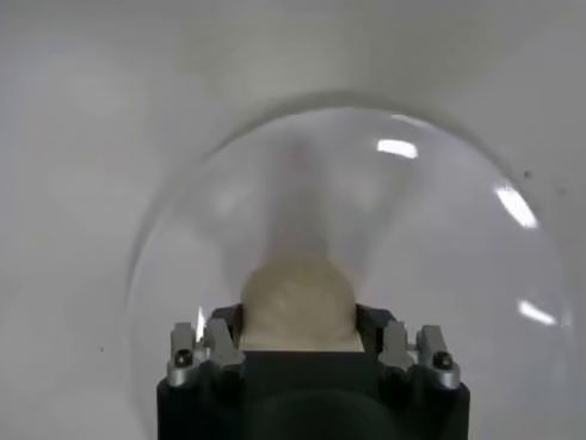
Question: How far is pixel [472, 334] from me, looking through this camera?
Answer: The depth of pixel [472, 334] is 11.8 inches.

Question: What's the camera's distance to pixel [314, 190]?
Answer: From where the picture was taken, pixel [314, 190] is about 11.4 inches away.

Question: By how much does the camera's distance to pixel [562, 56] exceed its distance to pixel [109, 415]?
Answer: The additional distance from the camera to pixel [562, 56], beyond pixel [109, 415], is 2.0 inches.

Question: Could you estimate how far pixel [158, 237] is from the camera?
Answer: From where the picture was taken, pixel [158, 237] is about 10.6 inches away.

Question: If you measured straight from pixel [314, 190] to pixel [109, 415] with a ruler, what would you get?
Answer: From pixel [314, 190] to pixel [109, 415] it is 8.7 inches.

